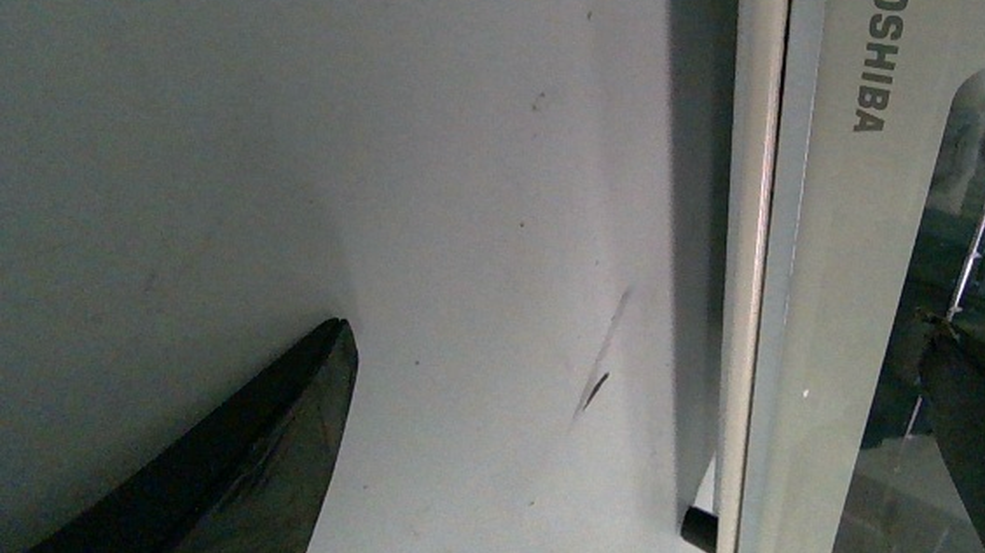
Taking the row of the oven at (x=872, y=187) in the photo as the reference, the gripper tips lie below it.
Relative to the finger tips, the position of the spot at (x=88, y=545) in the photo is lower.
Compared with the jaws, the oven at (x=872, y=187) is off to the right.
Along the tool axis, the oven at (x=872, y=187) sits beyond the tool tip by 6.0 centimeters.
